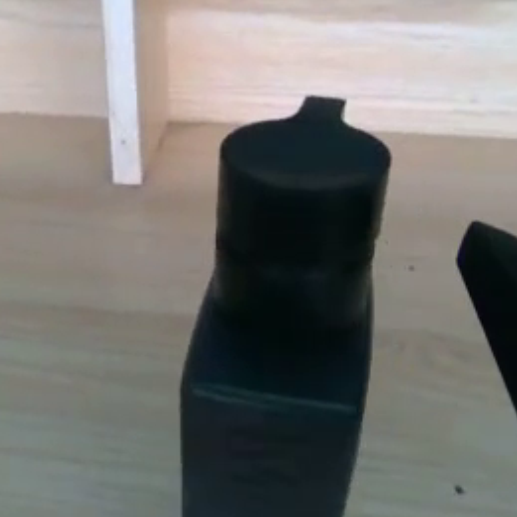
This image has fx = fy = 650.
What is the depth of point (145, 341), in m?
0.28
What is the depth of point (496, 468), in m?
0.23
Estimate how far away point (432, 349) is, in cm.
27.2
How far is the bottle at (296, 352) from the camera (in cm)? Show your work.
Physical size ~ 3.3 cm
Edges: (193, 338), (369, 363)
Size in pixels = sqrt((369 - 193)**2 + (363 - 338)**2) = 178 px
Distance = focal length * physical size / size in pixels = 650 * 3.3 / 178 = 12.1 cm
